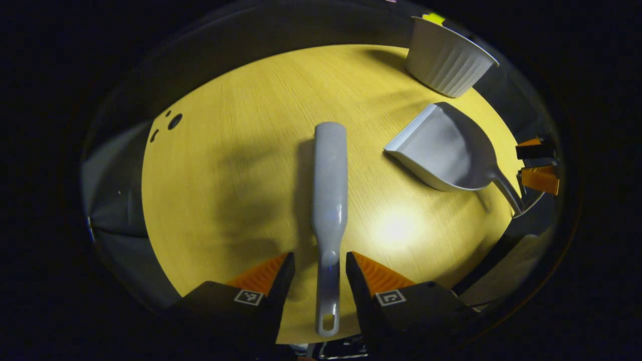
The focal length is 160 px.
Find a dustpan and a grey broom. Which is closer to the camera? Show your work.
Dustpan: at (441, 150), depth ~ 20.4 cm
Grey broom: at (328, 200), depth ~ 12.6 cm
Comparison: 12.6 < 20.4
Closer: grey broom
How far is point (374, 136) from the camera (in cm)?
20.2
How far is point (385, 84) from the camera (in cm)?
23.3
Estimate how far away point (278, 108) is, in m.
0.211
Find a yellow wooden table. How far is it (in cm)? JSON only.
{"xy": [241, 165], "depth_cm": 19.1}
